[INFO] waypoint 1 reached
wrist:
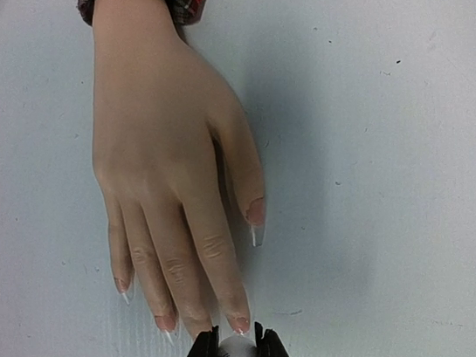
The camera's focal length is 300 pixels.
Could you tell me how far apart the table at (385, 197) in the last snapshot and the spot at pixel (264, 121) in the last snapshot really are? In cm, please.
Taking depth into account, the table at (385, 197) in the last snapshot and the spot at pixel (264, 121) in the last snapshot are 8.0 cm apart.
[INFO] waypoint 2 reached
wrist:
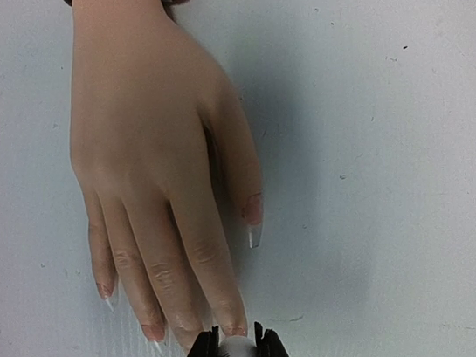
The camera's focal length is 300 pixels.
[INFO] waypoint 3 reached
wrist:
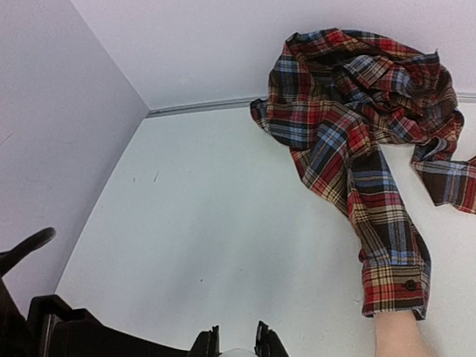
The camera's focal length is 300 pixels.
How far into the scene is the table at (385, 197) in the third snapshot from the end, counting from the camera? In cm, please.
By my estimate, the table at (385, 197) in the third snapshot from the end is 15.2 cm from the camera.
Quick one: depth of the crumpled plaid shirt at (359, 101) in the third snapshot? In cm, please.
The crumpled plaid shirt at (359, 101) in the third snapshot appears at a camera distance of 44.2 cm.
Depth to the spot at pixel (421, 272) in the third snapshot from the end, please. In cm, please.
The spot at pixel (421, 272) in the third snapshot from the end sits 14.3 cm from the camera.
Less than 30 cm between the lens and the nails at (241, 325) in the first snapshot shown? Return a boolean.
True
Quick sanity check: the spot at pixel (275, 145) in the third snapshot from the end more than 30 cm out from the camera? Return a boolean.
False
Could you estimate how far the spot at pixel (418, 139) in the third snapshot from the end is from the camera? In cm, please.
The distance between the lens and the spot at pixel (418, 139) in the third snapshot from the end is 15.5 cm.
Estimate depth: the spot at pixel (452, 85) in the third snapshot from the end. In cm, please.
The camera is separated from the spot at pixel (452, 85) in the third snapshot from the end by 15.7 cm.
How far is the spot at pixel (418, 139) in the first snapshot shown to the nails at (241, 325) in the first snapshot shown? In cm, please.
The actual distance between the spot at pixel (418, 139) in the first snapshot shown and the nails at (241, 325) in the first snapshot shown is close to 14.2 cm.
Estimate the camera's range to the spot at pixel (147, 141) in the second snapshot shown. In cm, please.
The spot at pixel (147, 141) in the second snapshot shown is at a depth of 11.7 cm.
